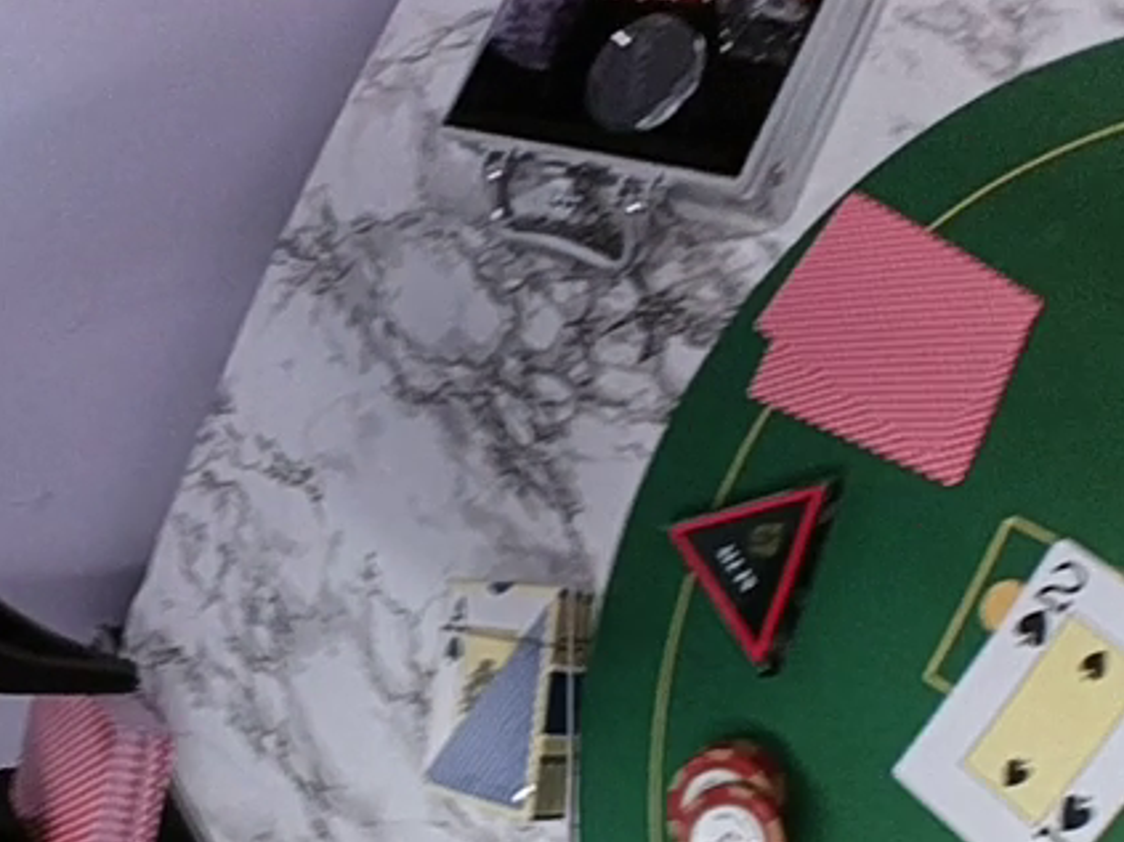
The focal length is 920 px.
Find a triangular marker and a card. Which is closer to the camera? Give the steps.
Triangular marker: pixel (750, 551), depth ≈ 30.2 cm
Card: pixel (1045, 737), depth ≈ 23.5 cm
Comparison: 23.5 < 30.2
Answer: card
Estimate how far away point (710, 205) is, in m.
0.352
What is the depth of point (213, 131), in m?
0.569
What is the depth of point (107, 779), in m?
0.222
